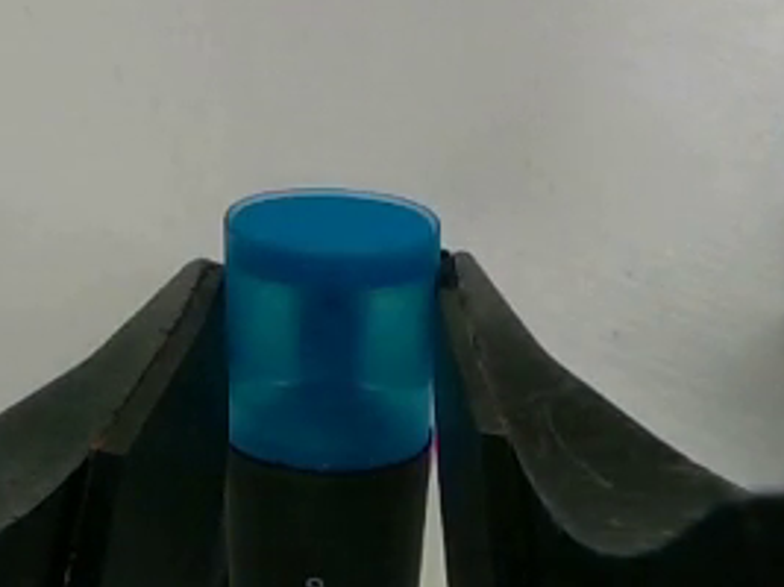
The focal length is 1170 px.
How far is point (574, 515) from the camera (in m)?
0.067
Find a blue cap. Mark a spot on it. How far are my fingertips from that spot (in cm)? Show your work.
Where the fingertips would meet: pixel (334, 282), depth ≈ 14.9 cm
Blue cap: pixel (327, 268), depth ≈ 13.1 cm
Forward = object depth - fingertip depth = 13.1 - 14.9 = -1.8 cm
Right of the fingertips ≈ 0.0 cm
Down from the fingertips ≈ -0.4 cm
Total distance = √(forward² + right² + down²) = √((-1.8)² + 0.0² + (-0.4)²) = 1.8 cm
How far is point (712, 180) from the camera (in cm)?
33.1
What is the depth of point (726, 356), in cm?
32.8
